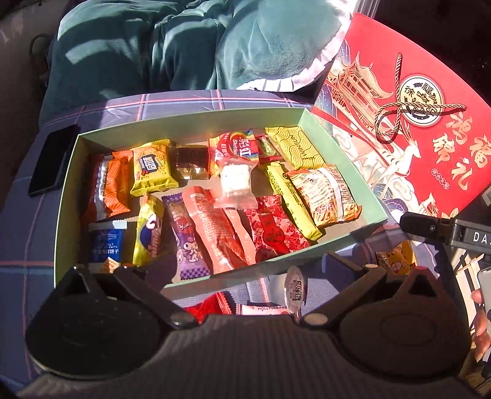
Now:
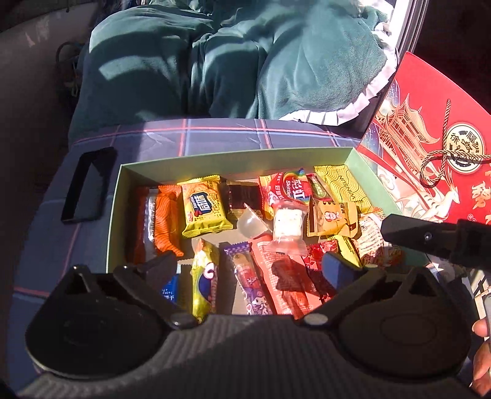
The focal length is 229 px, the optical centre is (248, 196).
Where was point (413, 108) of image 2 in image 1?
[364, 65]
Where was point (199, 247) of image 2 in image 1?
[144, 201]
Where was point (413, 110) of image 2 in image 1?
[364, 66]
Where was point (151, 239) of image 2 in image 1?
[101, 199]
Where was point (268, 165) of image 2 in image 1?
[217, 127]
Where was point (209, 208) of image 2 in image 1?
[155, 167]
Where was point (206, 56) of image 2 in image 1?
[166, 35]
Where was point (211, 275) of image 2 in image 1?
[152, 225]
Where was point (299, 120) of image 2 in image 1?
[255, 88]
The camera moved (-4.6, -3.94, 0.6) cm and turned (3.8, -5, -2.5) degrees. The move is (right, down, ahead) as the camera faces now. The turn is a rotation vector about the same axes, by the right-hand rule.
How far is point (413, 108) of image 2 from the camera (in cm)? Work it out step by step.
Match in image 1: (364, 65)
Lens distortion: too large to triangulate
Depth by eye: about 27.2 cm
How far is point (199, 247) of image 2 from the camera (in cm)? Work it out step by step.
Match in image 1: (144, 201)
Lens distortion: too large to triangulate
Depth by eye: about 25.0 cm
